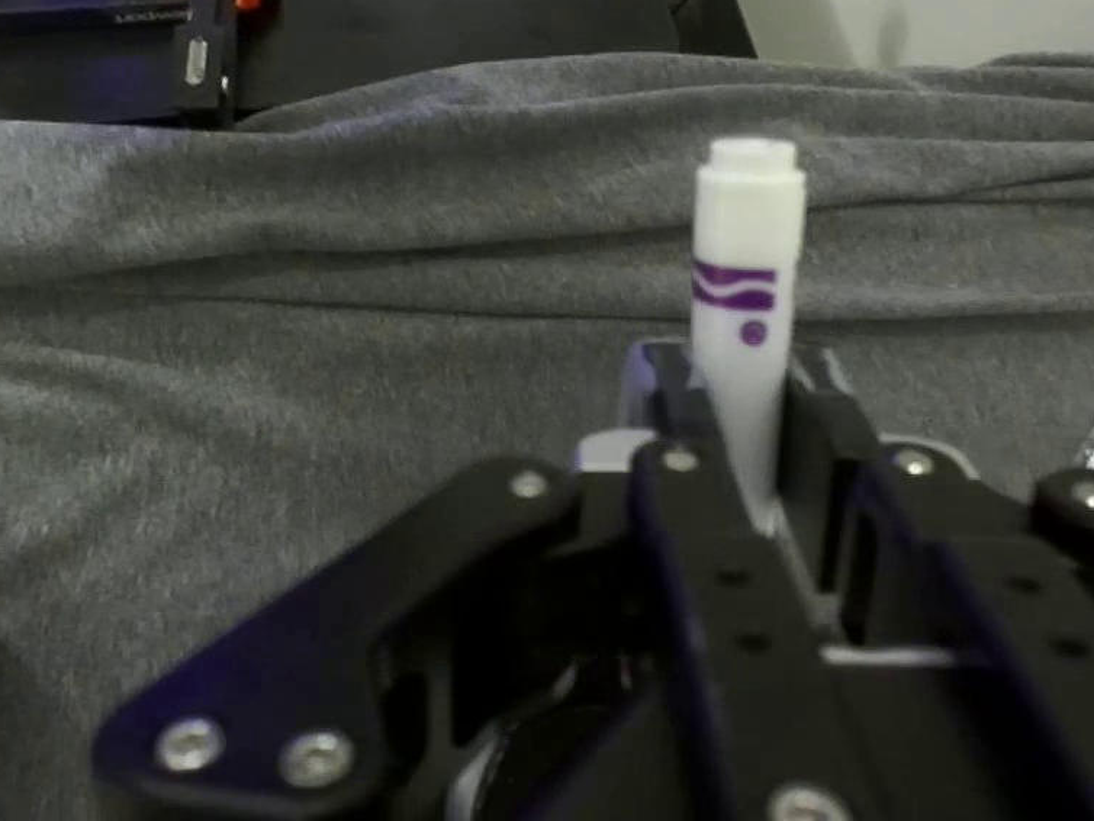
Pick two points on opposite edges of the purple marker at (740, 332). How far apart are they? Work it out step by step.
Real size: about 1.4 cm
Edge pixels: (692, 330), (790, 336)
Apparent size = sqrt((790 - 692)^2 + (336 - 330)^2) = 98 px
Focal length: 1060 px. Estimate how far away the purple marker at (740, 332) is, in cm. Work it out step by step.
Distance from the camera = focal length * real size / apparent size = 1060 * 1.4 / 98 = 15.1 cm
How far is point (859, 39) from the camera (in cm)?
105.3
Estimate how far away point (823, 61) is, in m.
1.13
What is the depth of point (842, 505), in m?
0.14
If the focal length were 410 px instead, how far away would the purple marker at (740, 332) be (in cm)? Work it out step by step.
Distance from the camera = focal length * real size / apparent size = 410 * 1.4 / 98 = 5.9 cm
